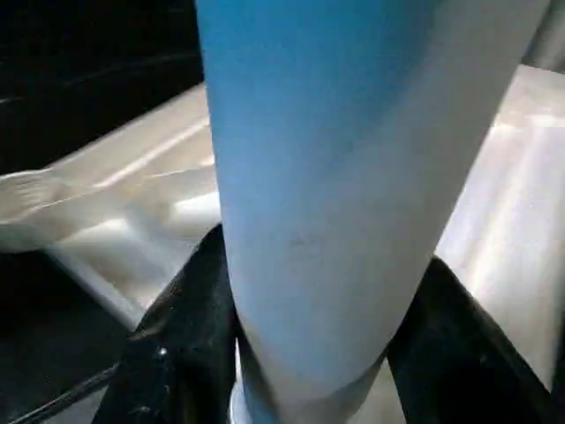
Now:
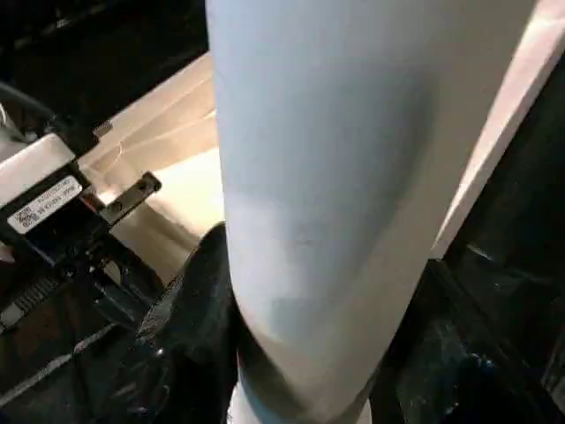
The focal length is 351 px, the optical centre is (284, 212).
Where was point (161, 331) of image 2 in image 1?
on the gripper
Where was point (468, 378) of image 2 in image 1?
on the gripper
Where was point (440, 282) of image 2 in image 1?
on the gripper
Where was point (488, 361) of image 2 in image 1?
on the gripper
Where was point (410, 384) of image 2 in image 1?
on the gripper
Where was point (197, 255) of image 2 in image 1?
on the gripper
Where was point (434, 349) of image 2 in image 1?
on the gripper
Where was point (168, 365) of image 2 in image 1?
on the gripper
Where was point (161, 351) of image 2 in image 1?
on the gripper
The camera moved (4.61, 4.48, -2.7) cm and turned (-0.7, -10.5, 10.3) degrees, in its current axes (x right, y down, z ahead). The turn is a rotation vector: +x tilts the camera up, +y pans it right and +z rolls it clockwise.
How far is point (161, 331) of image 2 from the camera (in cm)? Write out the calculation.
Same point in image 1: it moves with the camera, so can't triangulate
Depth ≈ 6.0 cm
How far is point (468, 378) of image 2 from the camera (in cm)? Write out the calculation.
Same point in image 1: it moves with the camera, so can't triangulate
Depth ≈ 6.0 cm
